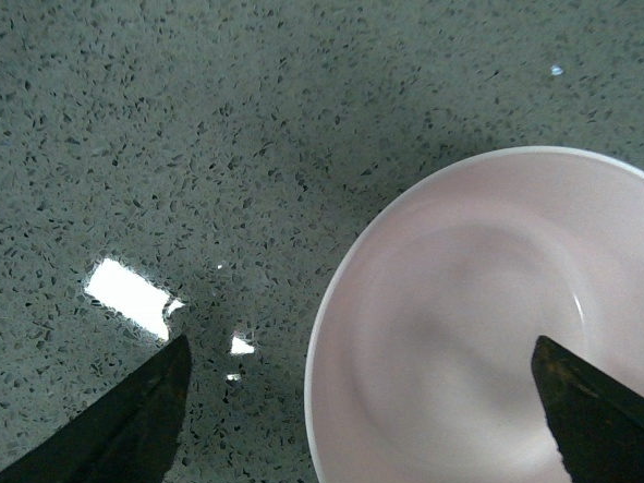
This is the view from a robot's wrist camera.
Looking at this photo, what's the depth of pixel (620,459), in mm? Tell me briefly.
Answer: Measured from the camera, pixel (620,459) is 74 millimeters away.
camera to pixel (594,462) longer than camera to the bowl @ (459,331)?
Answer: nope
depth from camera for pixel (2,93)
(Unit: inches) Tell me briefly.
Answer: From where the picture was taken, pixel (2,93) is about 5.4 inches away.
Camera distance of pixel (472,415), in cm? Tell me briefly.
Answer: The depth of pixel (472,415) is 14.2 centimeters.
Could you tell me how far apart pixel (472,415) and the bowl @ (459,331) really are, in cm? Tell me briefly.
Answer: The estimated distance from the bowl @ (459,331) to pixel (472,415) is 2.8 centimeters.
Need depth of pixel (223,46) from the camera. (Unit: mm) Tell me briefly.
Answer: In camera coordinates, pixel (223,46) has a depth of 144 millimeters.
